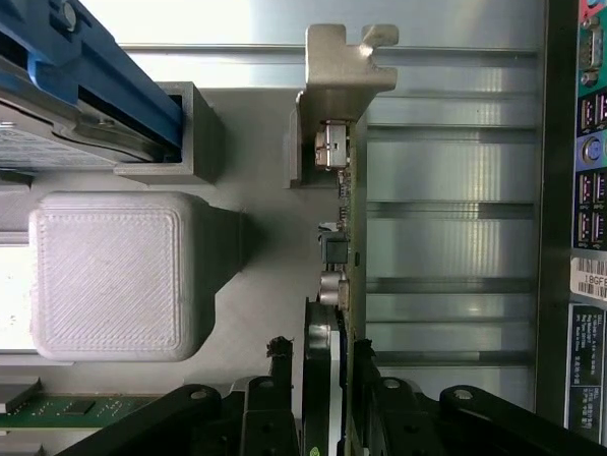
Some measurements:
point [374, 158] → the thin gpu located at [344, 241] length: 9.0 cm
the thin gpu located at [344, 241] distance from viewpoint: 13.3 cm
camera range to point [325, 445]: 13.1 cm
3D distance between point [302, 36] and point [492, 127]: 10.9 cm
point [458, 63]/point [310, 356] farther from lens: point [458, 63]
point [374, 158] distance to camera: 21.0 cm
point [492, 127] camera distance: 21.0 cm
